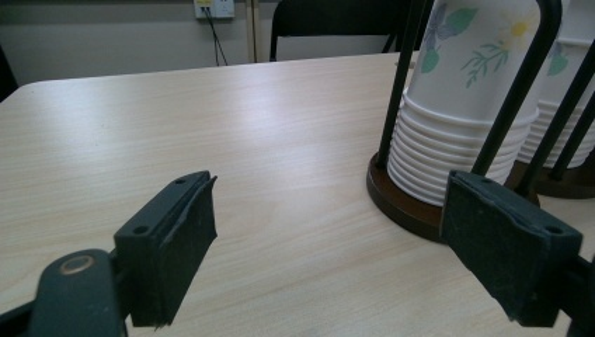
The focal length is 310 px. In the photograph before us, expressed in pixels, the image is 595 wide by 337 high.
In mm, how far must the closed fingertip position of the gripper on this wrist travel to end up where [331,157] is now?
141

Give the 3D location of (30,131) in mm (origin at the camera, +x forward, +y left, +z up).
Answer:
(284, 252, 35)

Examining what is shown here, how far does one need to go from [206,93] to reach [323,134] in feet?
0.56

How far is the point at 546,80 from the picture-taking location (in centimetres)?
20.0

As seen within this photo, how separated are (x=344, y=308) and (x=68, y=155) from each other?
249 mm

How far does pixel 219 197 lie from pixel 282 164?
0.191 feet

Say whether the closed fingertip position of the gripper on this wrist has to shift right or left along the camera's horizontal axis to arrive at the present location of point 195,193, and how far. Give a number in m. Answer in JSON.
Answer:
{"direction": "left", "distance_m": 0.038}

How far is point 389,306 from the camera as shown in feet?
0.47

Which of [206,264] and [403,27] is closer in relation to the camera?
[206,264]

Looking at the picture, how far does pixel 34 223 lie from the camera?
0.18 m

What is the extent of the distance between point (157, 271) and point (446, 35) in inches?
6.24

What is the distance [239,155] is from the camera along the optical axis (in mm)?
253

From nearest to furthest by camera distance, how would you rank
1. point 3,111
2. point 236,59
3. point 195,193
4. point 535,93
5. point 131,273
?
point 131,273 < point 195,193 < point 535,93 < point 3,111 < point 236,59

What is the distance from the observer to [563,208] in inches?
7.92

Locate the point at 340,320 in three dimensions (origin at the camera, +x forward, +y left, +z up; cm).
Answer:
(13.7, -1.9, -6.8)

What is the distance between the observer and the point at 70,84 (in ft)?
1.29

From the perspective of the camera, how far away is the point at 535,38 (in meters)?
0.11

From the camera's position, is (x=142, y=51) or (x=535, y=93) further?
(x=142, y=51)

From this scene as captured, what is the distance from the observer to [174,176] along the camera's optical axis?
228mm

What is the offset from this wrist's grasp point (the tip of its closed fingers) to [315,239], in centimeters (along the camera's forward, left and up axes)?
(6.3, 0.0, -3.3)

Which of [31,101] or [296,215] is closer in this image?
[296,215]

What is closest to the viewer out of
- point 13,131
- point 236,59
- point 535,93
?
point 535,93

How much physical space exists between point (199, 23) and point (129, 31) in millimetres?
290

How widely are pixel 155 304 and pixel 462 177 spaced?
0.280 ft

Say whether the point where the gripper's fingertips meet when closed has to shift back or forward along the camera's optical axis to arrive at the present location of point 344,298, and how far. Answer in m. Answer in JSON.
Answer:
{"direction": "forward", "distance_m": 0.032}

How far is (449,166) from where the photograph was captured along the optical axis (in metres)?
0.17

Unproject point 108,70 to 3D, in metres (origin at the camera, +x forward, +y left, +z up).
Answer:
(1.313, 0.821, 0.425)
